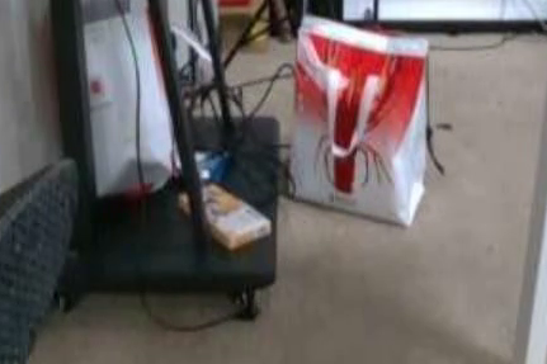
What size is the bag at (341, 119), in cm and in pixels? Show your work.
Actual size: about 28.7 cm
Opposite edges: (294, 117), (425, 124)
Size in pixels = sqrt((425 - 294)^2 + (124 - 117)^2) = 131 px
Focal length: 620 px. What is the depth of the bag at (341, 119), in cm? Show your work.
Distance from the camera = focal length * actual size / size in pixels = 620 * 28.7 / 131 = 135.8 cm
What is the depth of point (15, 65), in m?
1.009
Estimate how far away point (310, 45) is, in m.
1.372
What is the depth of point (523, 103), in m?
2.079
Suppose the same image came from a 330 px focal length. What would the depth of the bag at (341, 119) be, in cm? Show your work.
Distance from the camera = focal length * actual size / size in pixels = 330 * 28.7 / 131 = 72.3 cm
